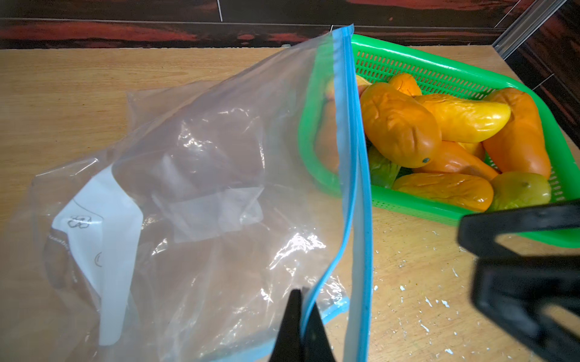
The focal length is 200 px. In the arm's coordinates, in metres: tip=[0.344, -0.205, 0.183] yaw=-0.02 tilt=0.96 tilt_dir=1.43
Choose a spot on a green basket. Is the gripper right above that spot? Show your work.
Green basket: pixel (439, 67)
Spot straight below the gripper: (273, 296)
Offset right in the picture ≈ 0.254 m
Offset up in the picture ≈ 0.316 m
Picture right, in the arm's axes = (cos(yaw), sin(yaw)) = (cos(-0.02), sin(-0.02)) = (1.000, -0.020)
Picture up, in the arm's axes = (-sin(yaw), cos(yaw)) = (0.020, 1.000)
Move = offset right × picture right + offset up × picture up = 0.254 × (1.000, -0.020) + 0.316 × (0.020, 1.000) = (0.260, 0.311) m
Goal = tip + move = (0.344, -0.205) + (0.260, 0.311) = (0.604, 0.106) m
Length of the move = √(0.260² + 0.311²) = 0.405 m
Lined up (within 0.02 m)? 0.405 ≥ 0.02, so no
